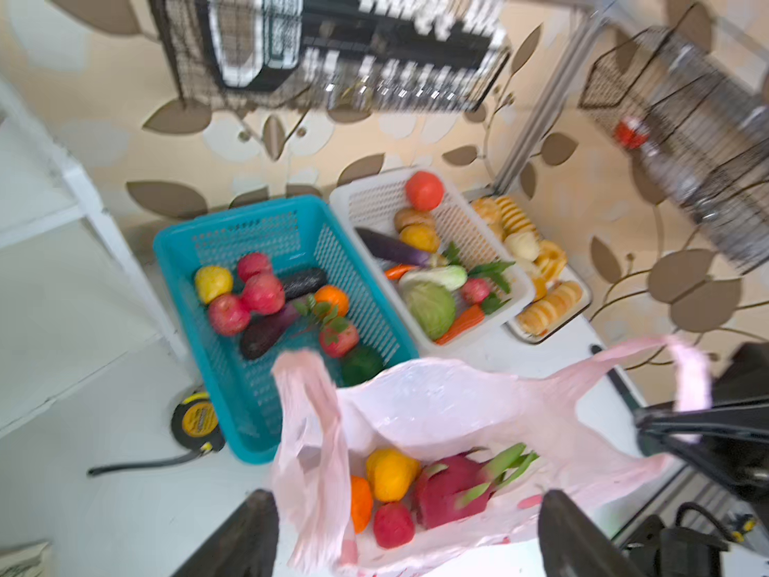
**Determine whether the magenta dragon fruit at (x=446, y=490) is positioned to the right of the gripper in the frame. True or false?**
true

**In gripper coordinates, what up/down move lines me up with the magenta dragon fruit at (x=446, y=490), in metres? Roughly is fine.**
0.31 down

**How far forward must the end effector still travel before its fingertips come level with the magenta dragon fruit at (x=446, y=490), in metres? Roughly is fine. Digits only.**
0.24

